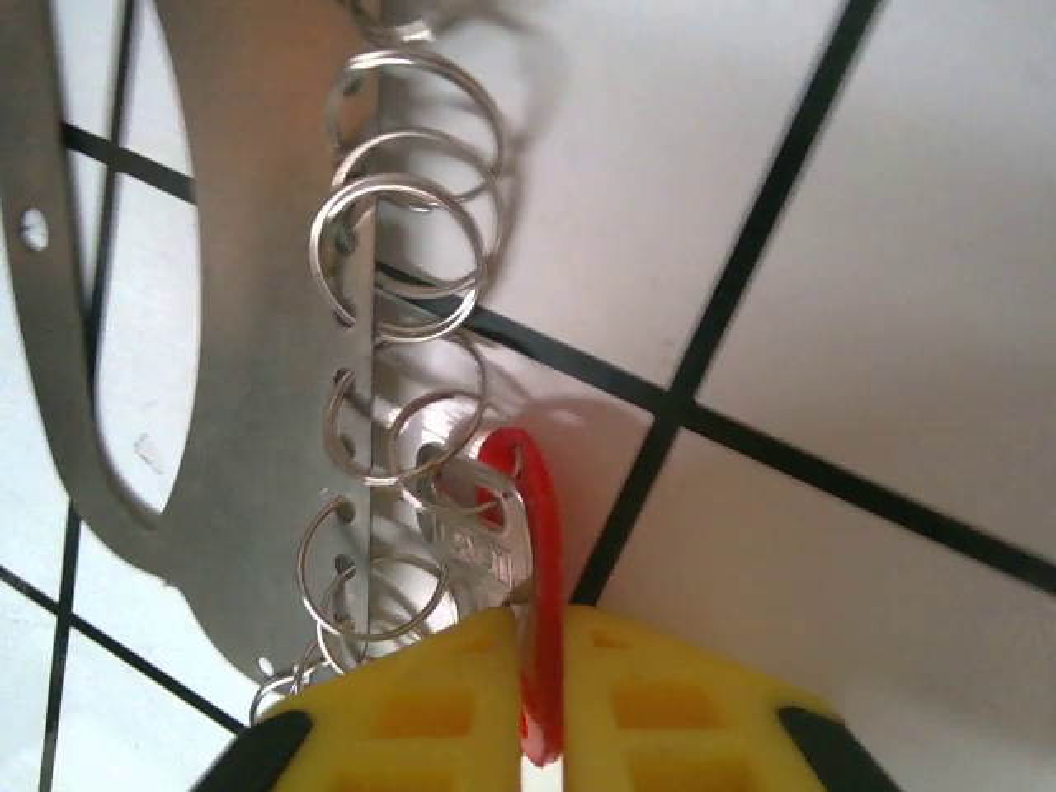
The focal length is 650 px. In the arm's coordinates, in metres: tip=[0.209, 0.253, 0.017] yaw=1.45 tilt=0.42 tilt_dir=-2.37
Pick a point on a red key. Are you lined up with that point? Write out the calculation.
Red key: at (545, 546)
Going straight down, the gripper lands at: (559, 615)
Offset right in the image ~ 0.001 m
Offset up in the image ~ 0.016 m
Image right, in the arm's axes = (cos(yaw), sin(yaw)) = (cos(1.45), sin(1.45)) = (0.121, 0.993)
Image up, in the arm's axes = (-sin(yaw), cos(yaw)) = (-0.993, 0.121)
Move = offset right * image right + offset up * image up = 0.001 * (0.121, 0.993) + 0.016 * (-0.993, 0.121) = (-0.016, 0.003) m
New position = tip + move = (0.209, 0.253) + (-0.016, 0.003) = (0.193, 0.256) m
Distance to move = sqrt((-0.016)**2 + 0.003**2) = 0.016 m
Lined up (within 0.02 m)? 0.016 < 0.02, so yes
